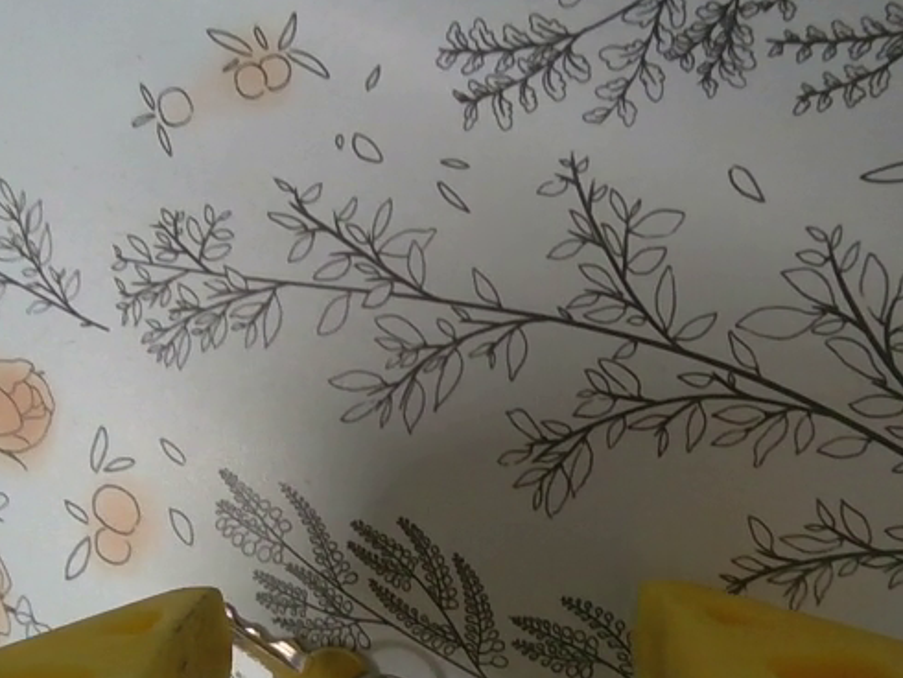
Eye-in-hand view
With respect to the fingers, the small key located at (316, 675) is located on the left.
